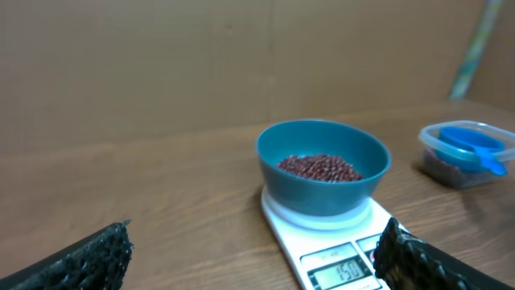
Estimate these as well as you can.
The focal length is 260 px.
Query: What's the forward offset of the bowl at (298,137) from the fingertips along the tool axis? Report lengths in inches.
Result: Roughly 12.0 in.
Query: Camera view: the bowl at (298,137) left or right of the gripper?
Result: Right.
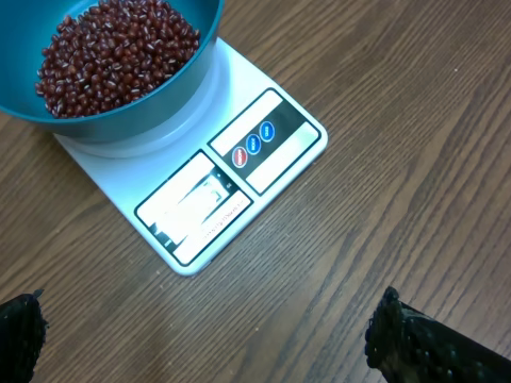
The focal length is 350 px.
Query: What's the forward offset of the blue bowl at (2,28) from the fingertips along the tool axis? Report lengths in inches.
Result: Roughly 7.5 in.
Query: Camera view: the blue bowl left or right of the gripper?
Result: Left.
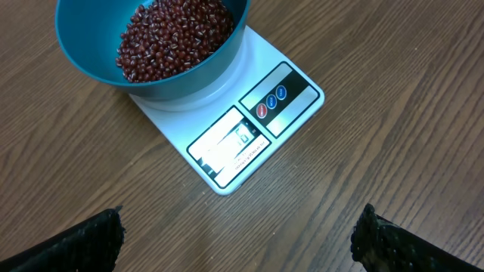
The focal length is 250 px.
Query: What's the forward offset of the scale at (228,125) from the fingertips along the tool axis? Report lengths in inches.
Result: Roughly 6.3 in.
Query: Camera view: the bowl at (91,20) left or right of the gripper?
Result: Left.
